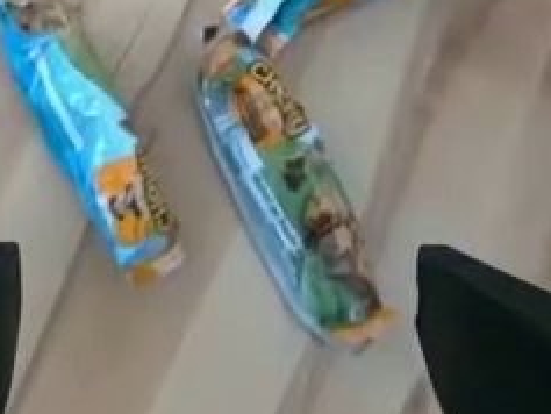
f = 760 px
(1) What's the depth of pixel (359, 366) in this frame?
Solution: 30.7 centimetres.
(2) What's the depth of pixel (291, 284) in this frame?
Solution: 29.1 centimetres.
(3) What's the depth of pixel (454, 261) in this frame?
Solution: 10.5 centimetres.
